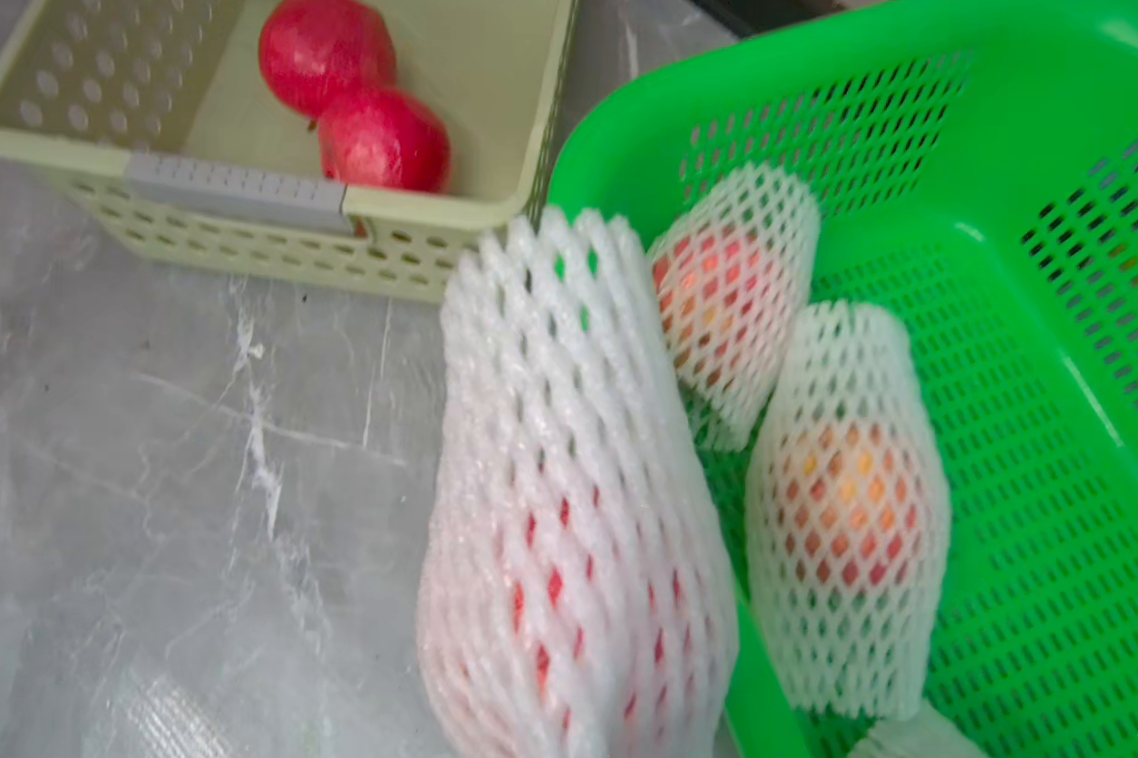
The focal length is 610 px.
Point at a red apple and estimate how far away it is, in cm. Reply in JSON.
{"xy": [325, 50], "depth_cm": 27.1}
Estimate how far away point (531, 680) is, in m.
0.089
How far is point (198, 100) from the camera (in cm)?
32.4
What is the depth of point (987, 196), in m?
0.296
